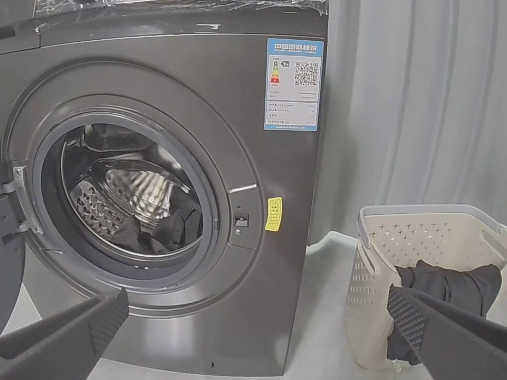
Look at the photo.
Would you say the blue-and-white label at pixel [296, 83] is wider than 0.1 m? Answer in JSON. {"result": false}
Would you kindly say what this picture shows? It shows an open front-loading washing machine beside a light-coloured laundry basket holding dark cloth, seen from between two gripper fingers.
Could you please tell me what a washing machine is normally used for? Washing clothes and other fabrics.
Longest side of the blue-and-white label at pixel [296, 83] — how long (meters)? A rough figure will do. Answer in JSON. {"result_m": 0.11}
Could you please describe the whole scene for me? A dark grey front-loading washing machine stands with its door open, and some dark fabric is visible inside its drum. To its right is a cream plastic basket with dark cloth hanging over its edge, in front of a pale curtain. Two dark gripper fingers reach in from the lower corners of the view.
